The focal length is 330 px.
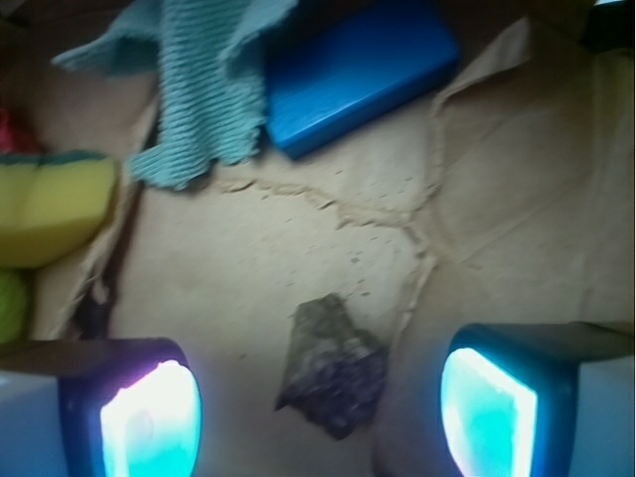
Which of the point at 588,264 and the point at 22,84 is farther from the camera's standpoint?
the point at 22,84

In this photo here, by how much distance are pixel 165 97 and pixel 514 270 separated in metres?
0.12

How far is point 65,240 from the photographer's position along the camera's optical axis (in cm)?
11.0

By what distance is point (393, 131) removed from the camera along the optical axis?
112 millimetres

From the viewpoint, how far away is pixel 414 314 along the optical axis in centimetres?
10.6

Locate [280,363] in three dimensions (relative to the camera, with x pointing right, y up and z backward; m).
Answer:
(-0.007, -0.041, -0.111)

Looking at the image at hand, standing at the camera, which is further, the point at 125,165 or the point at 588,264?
the point at 125,165

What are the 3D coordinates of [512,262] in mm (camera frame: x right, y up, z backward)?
(67, -7, -102)

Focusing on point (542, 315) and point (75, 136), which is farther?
point (75, 136)

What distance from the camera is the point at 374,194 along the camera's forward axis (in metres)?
0.11

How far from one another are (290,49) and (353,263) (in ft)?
0.24

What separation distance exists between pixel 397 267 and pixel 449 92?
0.06 metres

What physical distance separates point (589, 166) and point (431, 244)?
5.6 cm

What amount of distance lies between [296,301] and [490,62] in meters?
0.09

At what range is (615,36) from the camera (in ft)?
0.29

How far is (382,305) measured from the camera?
10.8 cm

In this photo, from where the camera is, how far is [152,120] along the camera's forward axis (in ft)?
0.39

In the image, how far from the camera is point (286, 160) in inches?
4.64

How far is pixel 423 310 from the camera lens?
105mm

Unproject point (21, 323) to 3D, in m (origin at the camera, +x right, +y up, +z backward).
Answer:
(-0.104, -0.030, -0.112)

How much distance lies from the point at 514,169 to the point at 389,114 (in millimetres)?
44
